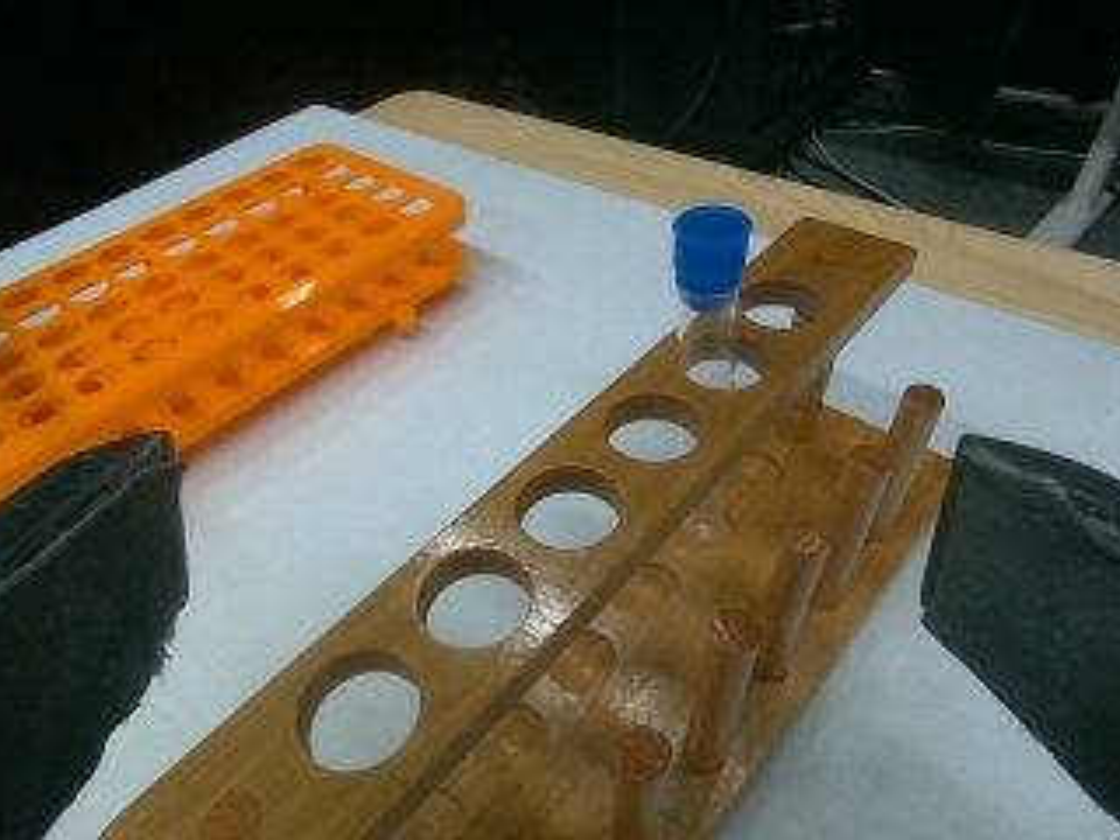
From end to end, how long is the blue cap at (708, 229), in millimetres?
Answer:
22 mm
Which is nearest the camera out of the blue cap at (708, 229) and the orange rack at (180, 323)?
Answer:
the blue cap
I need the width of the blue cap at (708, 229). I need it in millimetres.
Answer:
14 mm
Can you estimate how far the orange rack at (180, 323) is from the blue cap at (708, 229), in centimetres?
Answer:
22.0 cm
